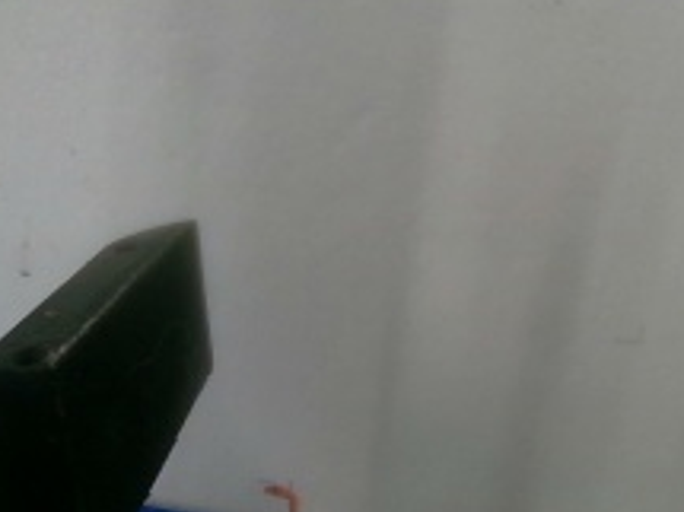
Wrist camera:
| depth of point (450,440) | 17.9 centimetres |
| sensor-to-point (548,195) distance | 16.1 centimetres |
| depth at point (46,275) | 19.4 centimetres |
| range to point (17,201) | 19.1 centimetres |
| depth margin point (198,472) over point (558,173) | 3.6 centimetres |
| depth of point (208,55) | 17.2 centimetres |
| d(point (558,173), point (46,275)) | 13.7 centimetres |
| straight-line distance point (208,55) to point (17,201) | 6.6 centimetres |
